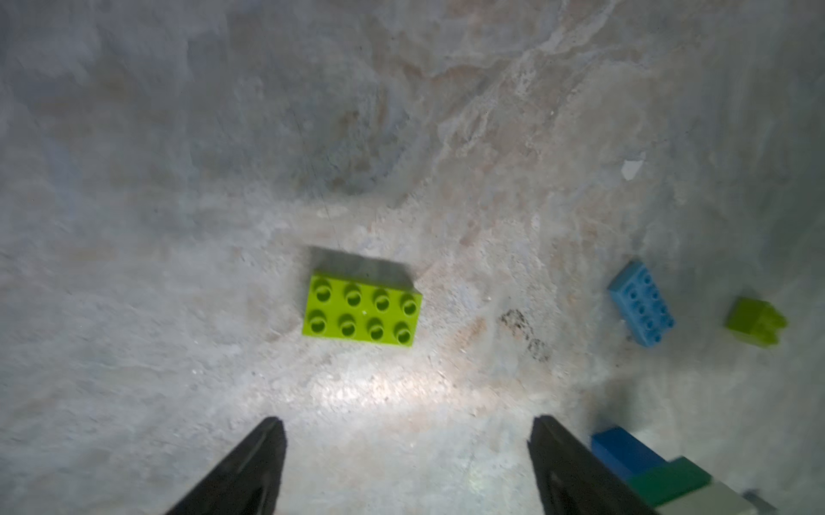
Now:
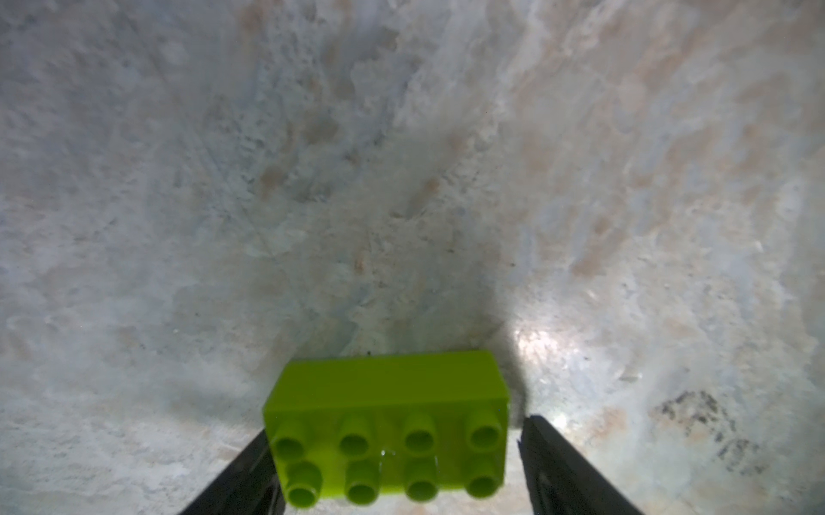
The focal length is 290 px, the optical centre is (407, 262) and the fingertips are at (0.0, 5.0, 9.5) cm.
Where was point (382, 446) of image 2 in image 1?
[364, 308]
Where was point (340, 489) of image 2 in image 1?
[337, 326]
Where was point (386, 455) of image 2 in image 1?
[363, 313]
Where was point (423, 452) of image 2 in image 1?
[383, 311]
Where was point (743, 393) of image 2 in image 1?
[533, 312]
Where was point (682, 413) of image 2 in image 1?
[510, 322]
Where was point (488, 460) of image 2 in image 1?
[408, 324]
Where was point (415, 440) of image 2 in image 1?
[380, 304]
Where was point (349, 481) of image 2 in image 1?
[343, 322]
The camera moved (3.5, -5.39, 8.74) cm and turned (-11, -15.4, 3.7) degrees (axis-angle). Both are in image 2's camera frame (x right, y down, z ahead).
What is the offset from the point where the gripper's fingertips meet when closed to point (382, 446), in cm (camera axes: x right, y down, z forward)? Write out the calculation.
In image 1: (364, 308)
Lens distortion: small
Without the rotation = (364, 308) rotated by (11, 15.4, -3.7) degrees = (444, 252)
Disparity in y = 252 - 446 = -194 px
Pixels from centre = 252 - 262 = -10 px
Depth = (focal length * move down - pixels from centre * move ahead) / disparity = (290 * (-5.39) - (-10) * 8.74) / (-194) = (-1563.1 - (-87.4)) / (-194) = -1475.7 / (-194) = 7.6 cm
Right of the camera ≈ -0.7 cm
Down from the camera ≈ 4.5 cm
Offset = (right, down, depth) - fingertips = (-0.7, 4.5, 7.6) - (0.0, 5.0, 9.5) = (-0.7, -0.5, -1.9) cm
Between the fingers? maybe
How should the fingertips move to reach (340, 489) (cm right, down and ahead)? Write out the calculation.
In image 1: (337, 326)
Lens distortion: small
Without the rotation = (337, 326) rotated by (11, 15.4, -3.7) degrees = (419, 270)
Disparity in y = 270 - 489 = -219 px
Pixels from centre = 270 - 262 = 8 px
Depth = (focal length * move down - pixels from centre * move ahead) / disparity = (290 * (-5.39) - 8 * 8.74) / (-219) = (-1563.1 - 69.92) / (-219) = -1633.02 / (-219) = 7.5 cm
Right of the camera ≈ -1.7 cm
Down from the camera ≈ 5.5 cm
Offset = (right, down, depth) - fingertips = (-1.7, 5.5, 7.5) - (0.0, 5.0, 9.5) = (-1.7, 0.5, -2.0) cm
Between the fingers? yes
